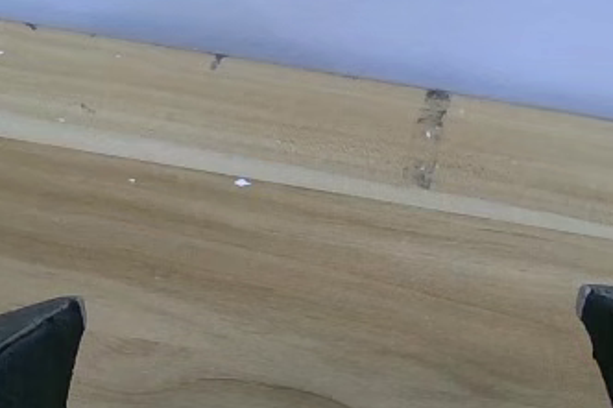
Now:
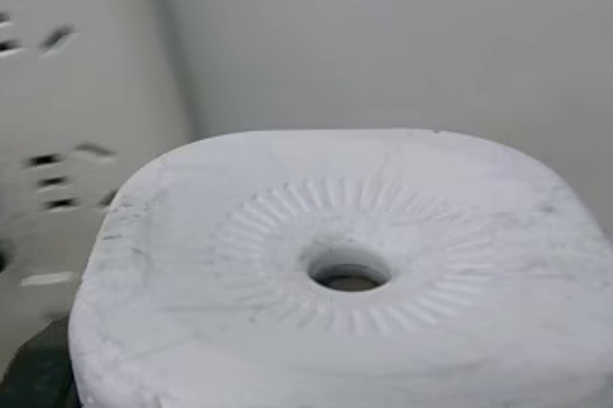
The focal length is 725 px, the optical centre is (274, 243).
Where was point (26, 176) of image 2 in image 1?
out of view
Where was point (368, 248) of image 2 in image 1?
out of view
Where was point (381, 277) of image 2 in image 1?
out of view
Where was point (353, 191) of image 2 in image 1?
out of view
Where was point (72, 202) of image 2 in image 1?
out of view
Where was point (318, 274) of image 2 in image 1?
out of view
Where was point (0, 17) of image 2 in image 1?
out of view
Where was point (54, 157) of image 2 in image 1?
out of view
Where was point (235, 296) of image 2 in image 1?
out of view
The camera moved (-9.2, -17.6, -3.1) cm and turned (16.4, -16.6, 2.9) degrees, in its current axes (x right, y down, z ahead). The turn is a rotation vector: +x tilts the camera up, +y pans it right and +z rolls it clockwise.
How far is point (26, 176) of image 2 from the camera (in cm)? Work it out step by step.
Match in image 1: out of view, so can't triangulate
Estimated depth ~ 19.6 cm
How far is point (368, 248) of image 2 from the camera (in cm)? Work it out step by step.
Match in image 1: out of view, so can't triangulate
Estimated depth ~ 8.1 cm
